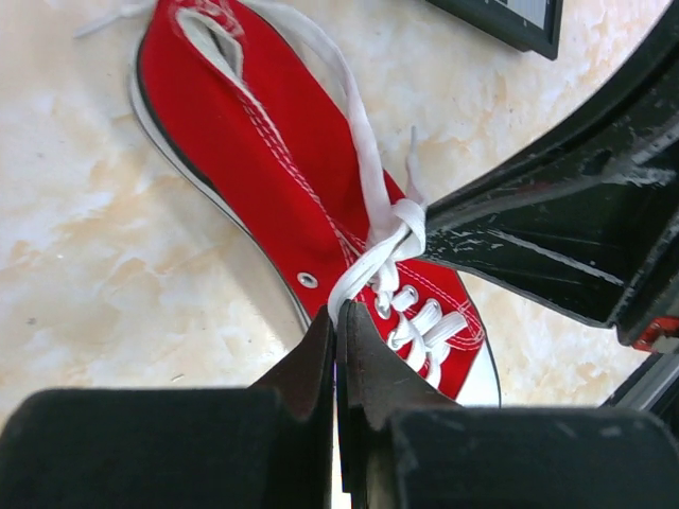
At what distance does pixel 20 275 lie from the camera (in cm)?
16.1

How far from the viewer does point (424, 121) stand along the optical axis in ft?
0.854

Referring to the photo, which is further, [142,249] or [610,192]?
[142,249]

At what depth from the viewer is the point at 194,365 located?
0.197m

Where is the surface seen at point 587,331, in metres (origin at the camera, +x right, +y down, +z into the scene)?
(0.203, 0.063, 0.371)

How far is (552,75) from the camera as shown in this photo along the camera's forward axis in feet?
1.063

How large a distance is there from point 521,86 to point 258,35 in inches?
8.28

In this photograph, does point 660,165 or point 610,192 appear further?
point 610,192

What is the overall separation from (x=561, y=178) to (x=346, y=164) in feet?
0.273

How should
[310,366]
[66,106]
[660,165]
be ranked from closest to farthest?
[310,366], [660,165], [66,106]

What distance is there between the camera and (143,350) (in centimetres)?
18.5

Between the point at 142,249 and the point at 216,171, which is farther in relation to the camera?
the point at 142,249

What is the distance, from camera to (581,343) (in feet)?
1.210

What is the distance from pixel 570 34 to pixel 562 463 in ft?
1.238

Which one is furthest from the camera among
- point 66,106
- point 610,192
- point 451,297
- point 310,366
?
point 451,297

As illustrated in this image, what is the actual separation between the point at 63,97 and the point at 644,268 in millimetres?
204

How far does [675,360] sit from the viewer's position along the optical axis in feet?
1.541

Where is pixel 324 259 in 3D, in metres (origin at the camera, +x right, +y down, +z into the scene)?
(-0.006, 0.002, 0.170)

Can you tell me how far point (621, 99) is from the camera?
13.3cm

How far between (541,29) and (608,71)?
126 millimetres

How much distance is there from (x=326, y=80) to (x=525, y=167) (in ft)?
0.350

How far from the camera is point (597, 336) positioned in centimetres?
38.1

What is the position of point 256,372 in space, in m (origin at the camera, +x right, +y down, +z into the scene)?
(-0.039, 0.055, 0.212)
